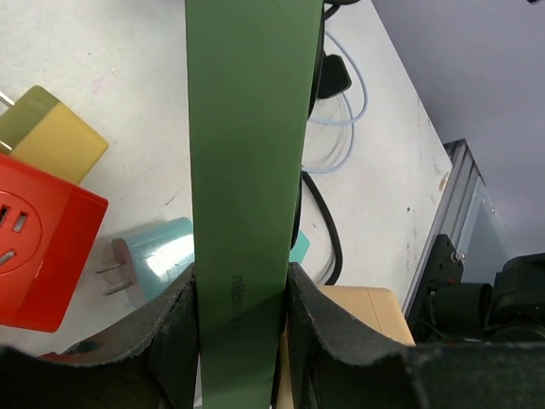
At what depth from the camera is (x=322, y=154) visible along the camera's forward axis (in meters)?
0.36

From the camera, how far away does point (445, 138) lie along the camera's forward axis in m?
0.61

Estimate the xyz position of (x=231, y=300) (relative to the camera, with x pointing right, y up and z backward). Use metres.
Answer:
(-0.013, -0.030, -0.117)

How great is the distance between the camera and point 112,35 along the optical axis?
23.3cm

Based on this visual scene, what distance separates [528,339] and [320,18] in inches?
14.59

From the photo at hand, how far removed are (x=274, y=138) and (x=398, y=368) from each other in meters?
0.07

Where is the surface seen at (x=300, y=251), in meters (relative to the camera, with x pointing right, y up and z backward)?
(0.021, -0.036, -0.284)

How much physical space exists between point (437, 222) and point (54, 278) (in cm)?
47.7

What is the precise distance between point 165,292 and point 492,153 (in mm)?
630

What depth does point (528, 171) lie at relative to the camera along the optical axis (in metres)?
0.58

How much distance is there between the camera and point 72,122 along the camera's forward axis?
0.607 ft

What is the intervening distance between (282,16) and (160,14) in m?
0.22

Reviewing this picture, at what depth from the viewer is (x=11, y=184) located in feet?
0.45

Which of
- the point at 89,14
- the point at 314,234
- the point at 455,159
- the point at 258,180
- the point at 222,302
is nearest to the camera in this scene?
the point at 258,180

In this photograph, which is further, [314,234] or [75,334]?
[314,234]

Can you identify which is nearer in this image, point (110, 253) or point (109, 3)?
point (110, 253)

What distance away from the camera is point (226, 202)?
0.10 meters

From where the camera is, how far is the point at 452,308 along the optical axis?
408 millimetres

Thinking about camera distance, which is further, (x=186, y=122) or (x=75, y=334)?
(x=186, y=122)

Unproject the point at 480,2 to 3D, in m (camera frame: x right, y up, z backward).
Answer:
(0.265, 0.258, -0.468)

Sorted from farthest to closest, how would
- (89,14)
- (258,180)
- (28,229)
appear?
(89,14) → (28,229) → (258,180)

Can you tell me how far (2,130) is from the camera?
164mm

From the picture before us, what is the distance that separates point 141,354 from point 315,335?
0.03 metres
